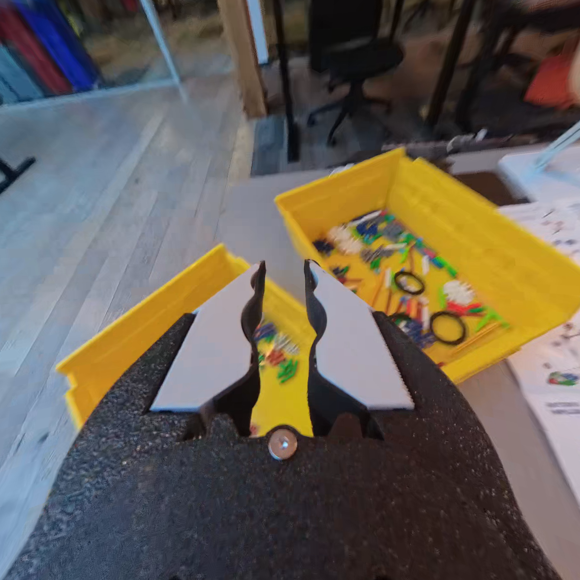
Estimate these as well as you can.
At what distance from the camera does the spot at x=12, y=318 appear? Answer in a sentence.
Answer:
The spot at x=12, y=318 sits about 130 centimeters away.
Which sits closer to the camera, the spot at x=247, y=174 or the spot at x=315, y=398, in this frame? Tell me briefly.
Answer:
The spot at x=315, y=398, by the look of it.
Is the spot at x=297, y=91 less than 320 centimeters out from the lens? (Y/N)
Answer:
Y
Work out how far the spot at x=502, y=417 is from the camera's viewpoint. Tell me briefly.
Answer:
About 26 centimeters.
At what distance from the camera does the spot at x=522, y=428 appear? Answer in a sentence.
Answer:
It's 25 centimeters away.
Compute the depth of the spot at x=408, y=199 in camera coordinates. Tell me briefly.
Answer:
Around 38 centimeters.
